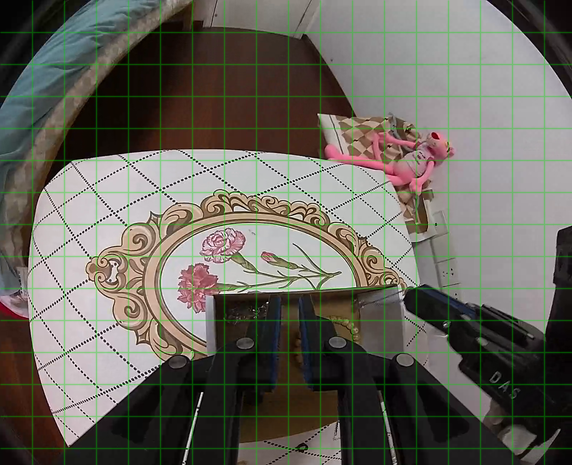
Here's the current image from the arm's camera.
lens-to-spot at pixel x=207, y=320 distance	13.7 cm
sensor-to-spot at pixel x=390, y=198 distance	34.0 cm
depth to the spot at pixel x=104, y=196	19.3 cm
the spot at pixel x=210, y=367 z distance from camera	7.2 cm
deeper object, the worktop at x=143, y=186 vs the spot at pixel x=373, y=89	the spot at pixel x=373, y=89
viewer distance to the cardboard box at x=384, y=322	21.0 cm
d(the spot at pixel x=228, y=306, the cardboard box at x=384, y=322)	16.6 cm
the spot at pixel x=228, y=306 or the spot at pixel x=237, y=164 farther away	the spot at pixel x=237, y=164
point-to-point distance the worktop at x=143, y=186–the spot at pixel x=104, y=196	5.5 cm
